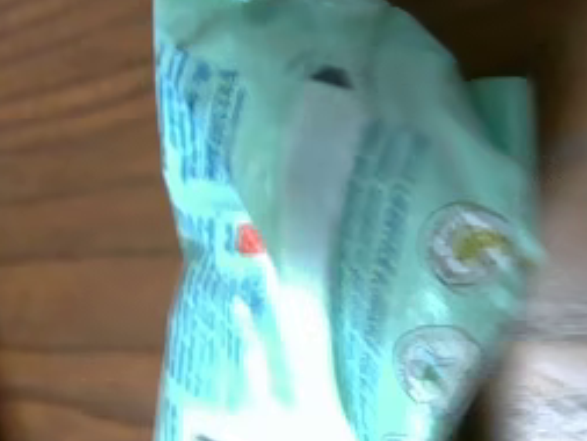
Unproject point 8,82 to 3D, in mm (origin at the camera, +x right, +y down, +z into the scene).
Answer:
(-64, -31, 180)

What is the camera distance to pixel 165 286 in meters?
0.175

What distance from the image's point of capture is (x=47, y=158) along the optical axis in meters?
0.181

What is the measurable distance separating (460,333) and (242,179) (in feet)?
0.124

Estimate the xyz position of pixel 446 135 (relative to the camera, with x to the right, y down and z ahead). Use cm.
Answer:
(2.0, -1.1, 9.7)

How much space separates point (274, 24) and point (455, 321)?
4.9cm

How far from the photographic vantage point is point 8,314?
0.203 metres

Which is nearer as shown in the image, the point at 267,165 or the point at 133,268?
the point at 267,165

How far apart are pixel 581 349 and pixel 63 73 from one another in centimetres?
12.3

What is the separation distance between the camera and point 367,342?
0.342 ft

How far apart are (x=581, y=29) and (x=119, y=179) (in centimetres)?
10.3

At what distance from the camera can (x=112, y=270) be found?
181 mm

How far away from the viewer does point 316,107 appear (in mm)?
102

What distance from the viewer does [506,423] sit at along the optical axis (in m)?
0.145

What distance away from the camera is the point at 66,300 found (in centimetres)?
19.2

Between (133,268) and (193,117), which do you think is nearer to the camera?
(193,117)

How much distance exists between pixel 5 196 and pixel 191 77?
0.315 ft

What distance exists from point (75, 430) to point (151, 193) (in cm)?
7.5

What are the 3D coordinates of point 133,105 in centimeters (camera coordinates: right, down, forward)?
(-3.3, -2.4, 16.5)

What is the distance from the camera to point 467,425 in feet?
0.492
